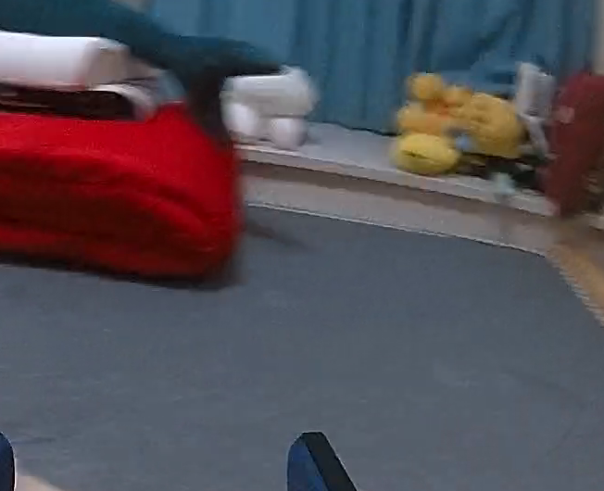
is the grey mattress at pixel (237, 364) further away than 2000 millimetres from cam No
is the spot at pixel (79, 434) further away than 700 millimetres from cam No
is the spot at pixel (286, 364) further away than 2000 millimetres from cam No
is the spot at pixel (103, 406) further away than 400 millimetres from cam Yes
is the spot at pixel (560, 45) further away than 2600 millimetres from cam No
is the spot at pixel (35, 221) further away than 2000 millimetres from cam No
